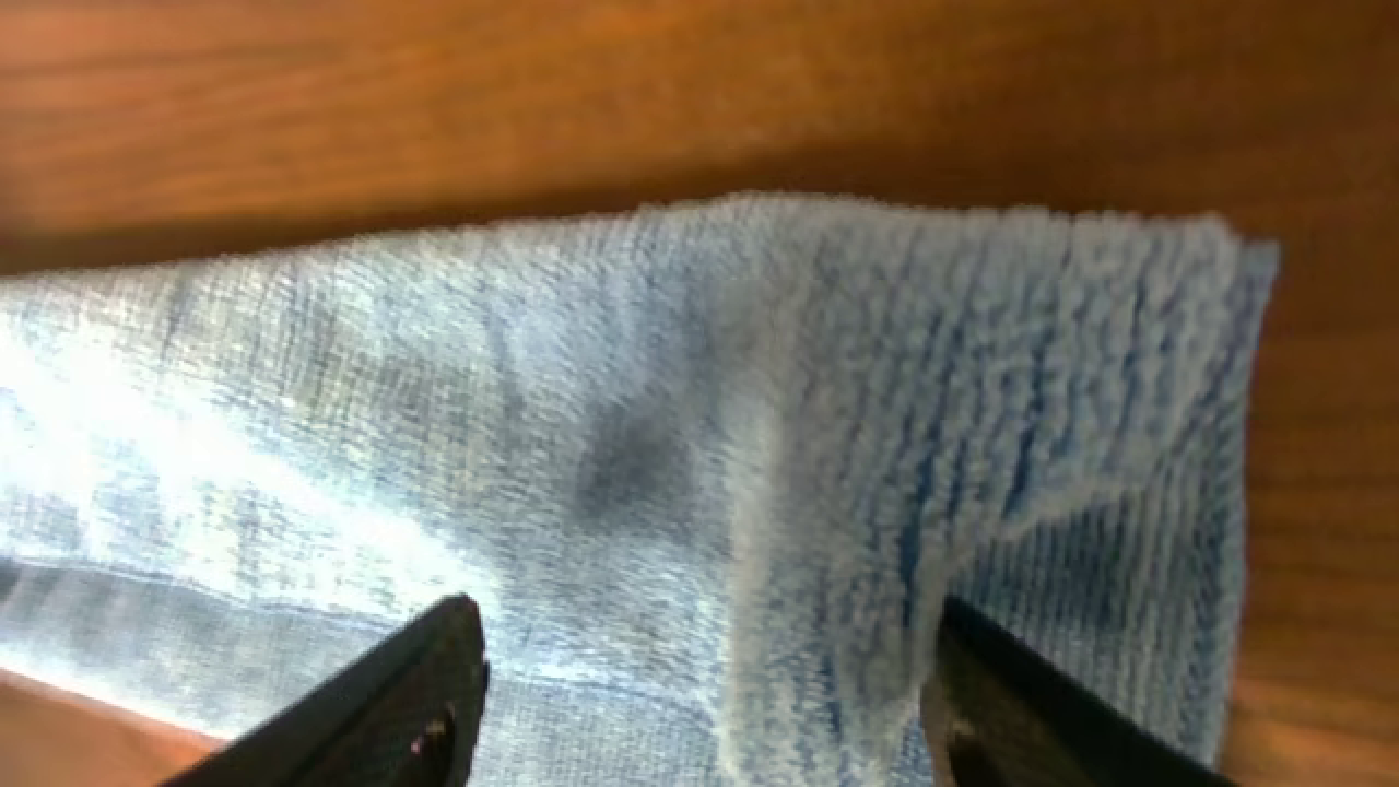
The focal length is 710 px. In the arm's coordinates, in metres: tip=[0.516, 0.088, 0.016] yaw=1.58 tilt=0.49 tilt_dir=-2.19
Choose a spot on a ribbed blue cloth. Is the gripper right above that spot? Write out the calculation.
Ribbed blue cloth: at (711, 425)
Going straight down, the gripper lands at: (722, 614)
Gap right in the picture: about -0.003 m
Gap up in the picture: about 0.028 m
Picture right, in the arm's axes = (cos(yaw), sin(yaw)) = (cos(1.58), sin(1.58)) = (-0.009, 1.000)
Picture up, in the arm's axes = (-sin(yaw), cos(yaw)) = (-1.000, -0.009)
Move = gap right * picture right + gap up * picture up = -0.003 * (-0.009, 1.000) + 0.028 * (-1.000, -0.009) = (-0.028, -0.003) m
Target = tip + move = (0.516, 0.088) + (-0.028, -0.003) = (0.488, 0.085) m
Distance to move = sqrt((-0.028)^2 + (-0.003)^2) = 0.028 m
Lined up (within 0.02 m)? 0.028 >= 0.02, so no
